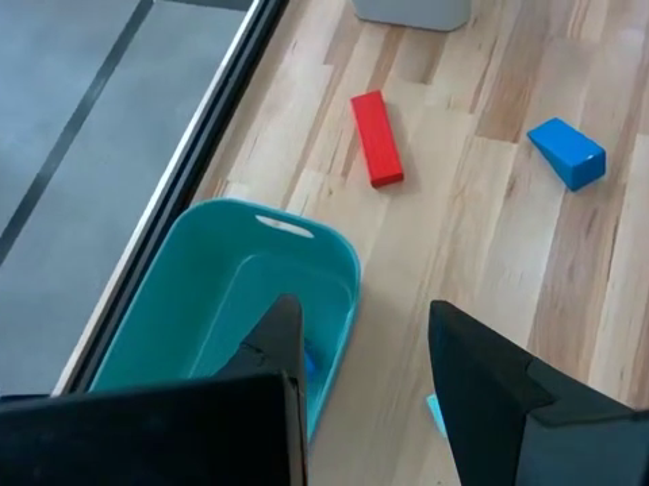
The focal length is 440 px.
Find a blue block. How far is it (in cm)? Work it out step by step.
Pixel: (576, 157)
Edges: (549, 121), (595, 180)
Apparent size = √((595 - 549)² + (180 - 121)²) = 75 px
Physical size ≈ 6.3 cm
Distance from the camera = focal length × physical size / apparent size = 440 × 6.3 / 75 = 37.0 cm
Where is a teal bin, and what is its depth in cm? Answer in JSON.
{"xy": [245, 254], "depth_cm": 37.6}
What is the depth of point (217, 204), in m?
0.32
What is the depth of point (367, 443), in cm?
31.9
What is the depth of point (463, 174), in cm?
37.5
